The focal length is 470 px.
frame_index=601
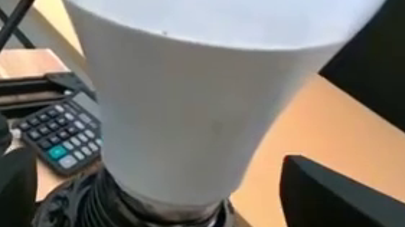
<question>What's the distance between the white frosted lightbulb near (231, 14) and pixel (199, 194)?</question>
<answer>distance from the white frosted lightbulb near (231, 14) to pixel (199, 194) is roughly 40 mm</answer>
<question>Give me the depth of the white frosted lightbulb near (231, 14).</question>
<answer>The z-distance from the camera to the white frosted lightbulb near (231, 14) is 63 mm.</answer>
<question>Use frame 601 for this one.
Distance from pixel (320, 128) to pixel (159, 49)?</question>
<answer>The segment joining pixel (159, 49) and pixel (320, 128) has a length of 1027 mm.</answer>
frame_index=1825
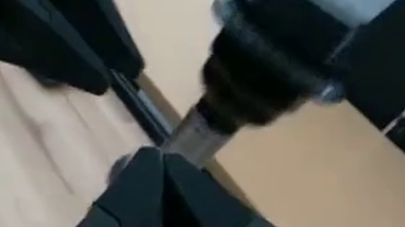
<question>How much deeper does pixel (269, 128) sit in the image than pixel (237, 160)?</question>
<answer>Relative to pixel (237, 160), pixel (269, 128) is further back by 166 mm.</answer>
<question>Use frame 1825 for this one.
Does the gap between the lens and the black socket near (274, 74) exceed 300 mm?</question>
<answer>No</answer>
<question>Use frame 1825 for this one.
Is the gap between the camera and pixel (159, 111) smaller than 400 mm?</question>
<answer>No</answer>
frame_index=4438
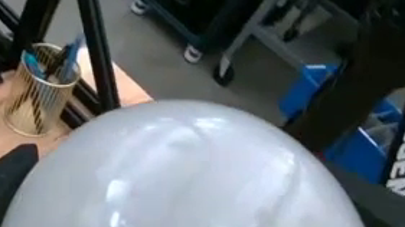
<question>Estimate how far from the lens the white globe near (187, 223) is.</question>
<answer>By my estimate, the white globe near (187, 223) is 69 mm from the camera.</answer>
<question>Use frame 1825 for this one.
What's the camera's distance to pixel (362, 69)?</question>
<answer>Along the camera's viewing axis, pixel (362, 69) is 1364 mm out.</answer>
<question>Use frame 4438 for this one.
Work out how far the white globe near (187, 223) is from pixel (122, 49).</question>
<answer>The distance separating the white globe near (187, 223) and pixel (122, 49) is roughly 2290 mm.</answer>
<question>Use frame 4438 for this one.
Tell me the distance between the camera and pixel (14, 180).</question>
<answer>The distance from the camera to pixel (14, 180) is 81 mm.</answer>
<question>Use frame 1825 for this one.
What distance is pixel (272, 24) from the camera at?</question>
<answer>Along the camera's viewing axis, pixel (272, 24) is 156 mm out.</answer>
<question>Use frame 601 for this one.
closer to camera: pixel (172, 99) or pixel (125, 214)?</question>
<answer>Measured from the camera, the closer of pixel (172, 99) and pixel (125, 214) is pixel (172, 99).</answer>
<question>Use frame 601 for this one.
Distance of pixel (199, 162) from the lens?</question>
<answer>Measured from the camera, pixel (199, 162) is 84 mm away.</answer>
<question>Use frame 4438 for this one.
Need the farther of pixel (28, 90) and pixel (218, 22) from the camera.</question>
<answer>Of pixel (28, 90) and pixel (218, 22), the more remote from the camera is pixel (218, 22).</answer>
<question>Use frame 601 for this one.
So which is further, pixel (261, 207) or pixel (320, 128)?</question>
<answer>Comparing pixel (261, 207) with pixel (320, 128), the object at greater depth is pixel (320, 128).</answer>
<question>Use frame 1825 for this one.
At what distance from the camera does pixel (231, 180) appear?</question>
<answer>From the lens, pixel (231, 180) is about 702 mm away.</answer>
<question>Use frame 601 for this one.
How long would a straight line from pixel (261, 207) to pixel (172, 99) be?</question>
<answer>The estimated distance from pixel (172, 99) to pixel (261, 207) is 662 mm.</answer>
